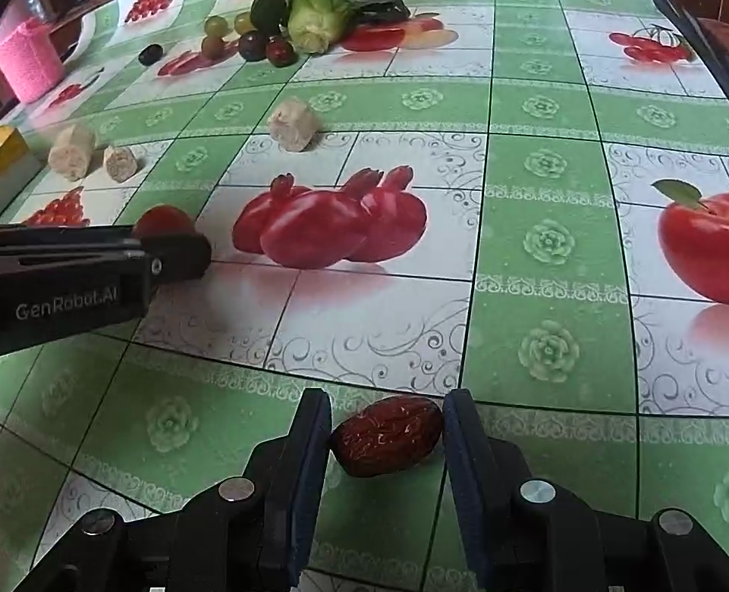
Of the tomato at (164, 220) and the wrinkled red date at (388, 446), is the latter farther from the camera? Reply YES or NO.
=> NO
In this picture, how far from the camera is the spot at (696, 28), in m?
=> 0.255
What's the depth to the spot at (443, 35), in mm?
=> 300
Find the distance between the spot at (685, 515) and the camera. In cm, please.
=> 6.1
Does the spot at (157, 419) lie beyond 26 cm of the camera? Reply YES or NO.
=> NO
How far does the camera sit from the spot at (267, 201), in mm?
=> 215
